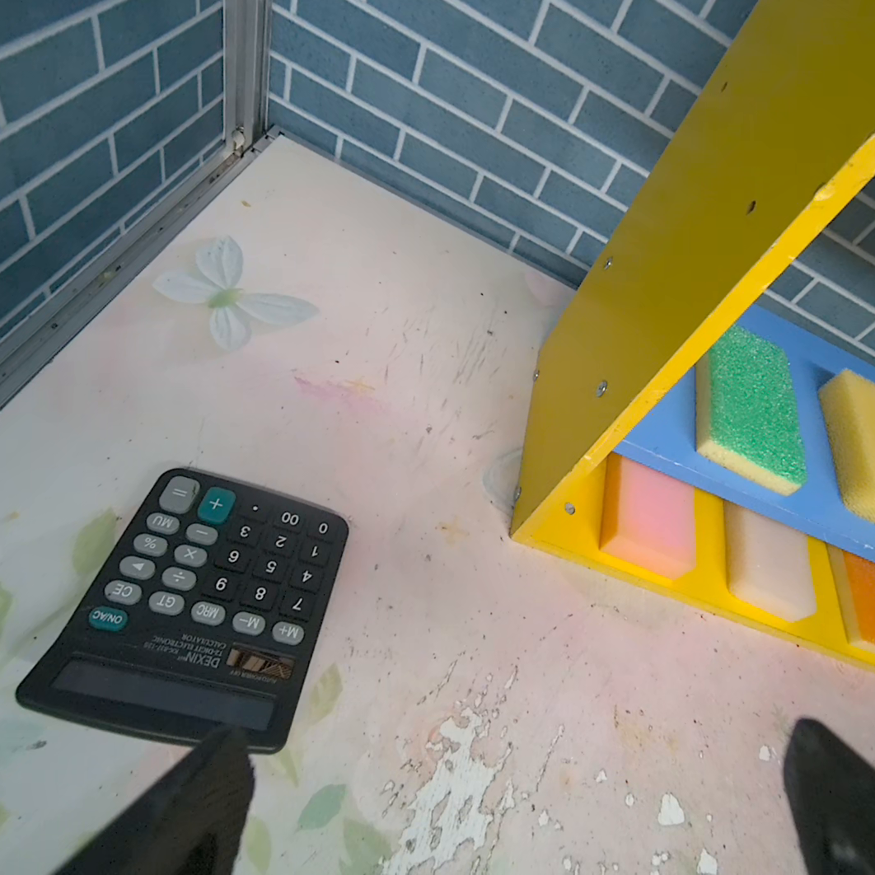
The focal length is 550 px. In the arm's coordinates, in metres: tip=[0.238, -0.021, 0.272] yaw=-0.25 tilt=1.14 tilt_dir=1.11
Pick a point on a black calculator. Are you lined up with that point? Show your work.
Black calculator: at (204, 597)
Spot straight below the gripper: (293, 831)
Gap right in the picture ≈ -0.071 m
Gap up in the picture ≈ 0.101 m
Picture right, in the arm's axes = (cos(yaw), sin(yaw)) = (cos(-0.25), sin(-0.25)) = (0.969, -0.247)
Picture up, in the arm's axes = (-sin(yaw), cos(yaw)) = (0.247, 0.969)
Move = gap right × picture right + gap up × picture up = -0.071 × (0.969, -0.247) + 0.101 × (0.247, 0.969) = (-0.044, 0.115) m
New position = tip + move = (0.238, -0.021) + (-0.044, 0.115) = (0.194, 0.094) m
Distance to move = √((-0.044)² + 0.115²) = 0.123 m
Lined up (within 0.02 m)? 0.123 ≥ 0.02, so no
